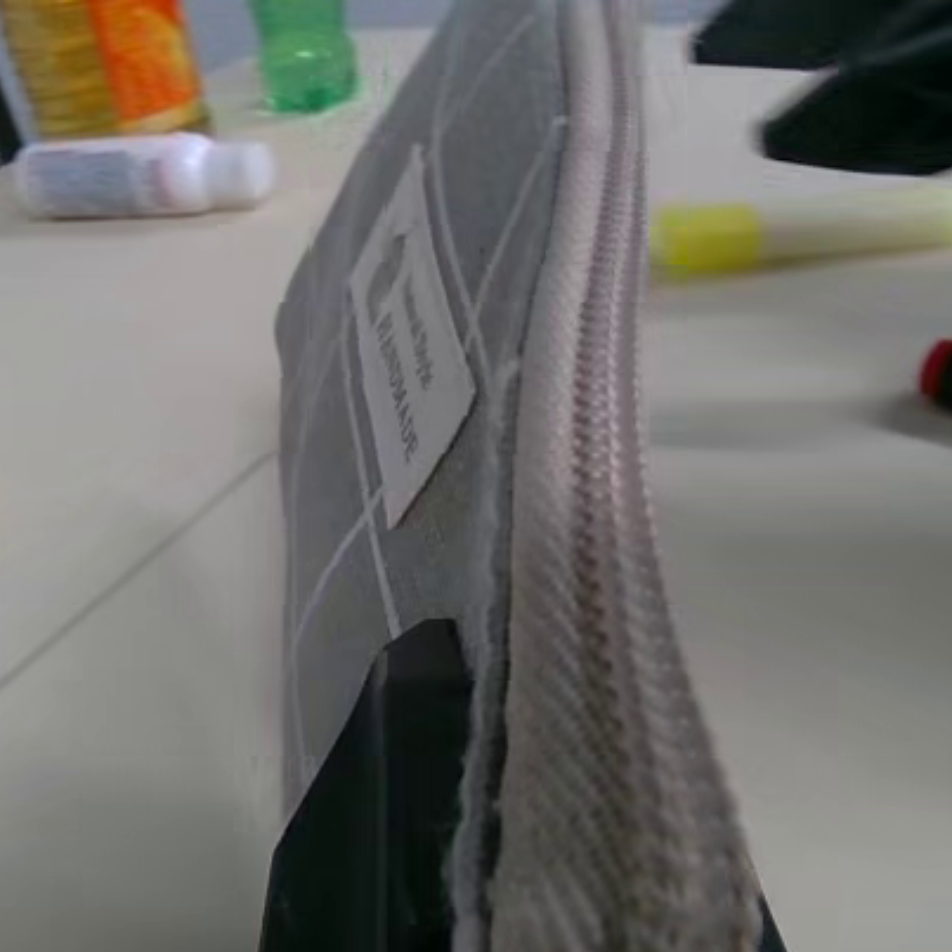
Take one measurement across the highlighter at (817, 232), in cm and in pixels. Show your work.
True span ≈ 2.2 cm
Opposite edges: (815, 201), (819, 260)
Apparent span = √((819 - 815)² + (260 - 201)²) = 59 px
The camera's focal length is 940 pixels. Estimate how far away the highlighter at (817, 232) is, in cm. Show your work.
Distance from the camera = focal length · true span / apparent span = 940 · 2.2 / 59 = 35.1 cm
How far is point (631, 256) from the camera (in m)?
0.09
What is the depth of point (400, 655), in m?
0.08
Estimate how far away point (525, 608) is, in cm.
6.5
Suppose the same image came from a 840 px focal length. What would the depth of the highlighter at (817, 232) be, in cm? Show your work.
Distance from the camera = focal length · true span / apparent span = 840 · 2.2 / 59 = 31.3 cm
